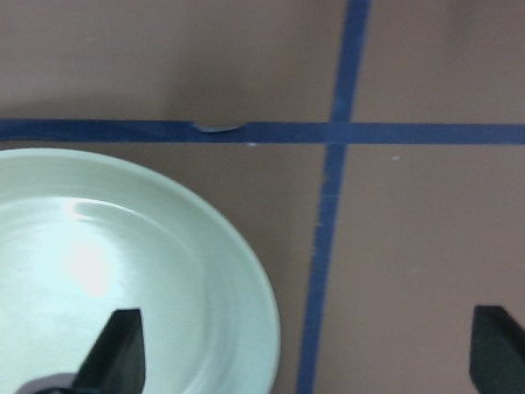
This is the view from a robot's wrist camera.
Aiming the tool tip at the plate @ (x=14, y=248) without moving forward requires 11.5 cm left and 0.1 cm up.
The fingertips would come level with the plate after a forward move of 6.2 cm.
